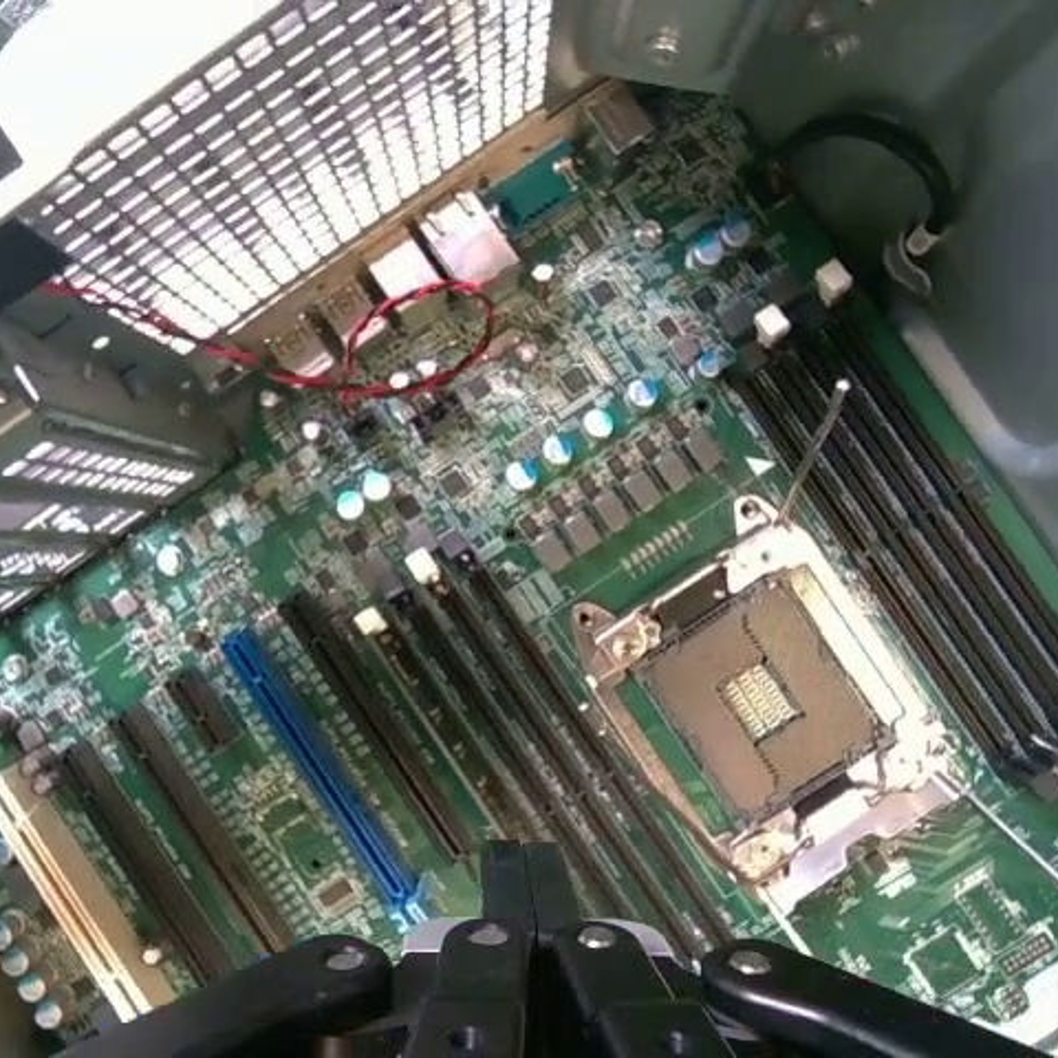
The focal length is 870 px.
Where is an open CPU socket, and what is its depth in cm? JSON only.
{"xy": [763, 706], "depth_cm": 25.0}
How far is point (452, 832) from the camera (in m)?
0.248
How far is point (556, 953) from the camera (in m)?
0.105
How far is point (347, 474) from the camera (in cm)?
25.8
